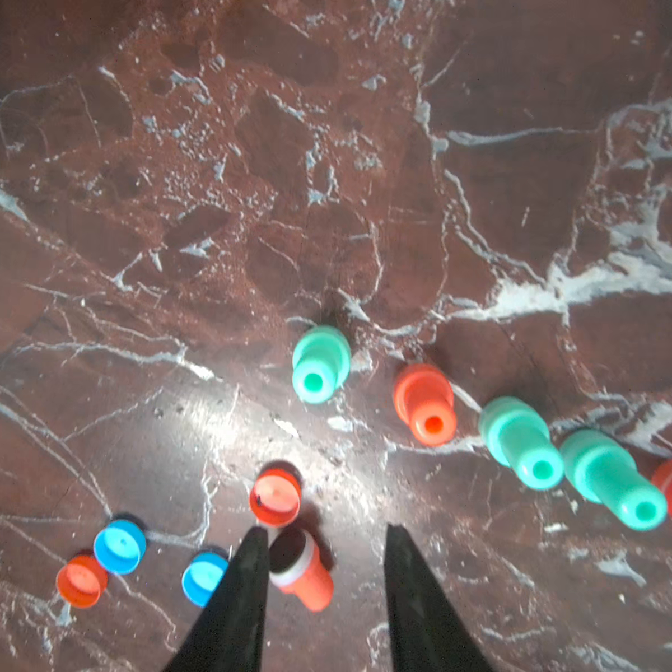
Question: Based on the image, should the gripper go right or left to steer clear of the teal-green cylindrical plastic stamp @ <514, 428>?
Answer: Left.

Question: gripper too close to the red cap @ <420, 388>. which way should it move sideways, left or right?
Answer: Left.

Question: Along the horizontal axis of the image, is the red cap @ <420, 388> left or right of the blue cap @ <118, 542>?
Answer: Right.

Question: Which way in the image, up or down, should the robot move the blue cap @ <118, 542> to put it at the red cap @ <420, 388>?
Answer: Up.

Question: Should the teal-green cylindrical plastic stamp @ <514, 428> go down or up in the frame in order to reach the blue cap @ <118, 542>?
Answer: Down.

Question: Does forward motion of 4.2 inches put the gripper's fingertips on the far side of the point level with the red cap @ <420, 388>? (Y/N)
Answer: Y.

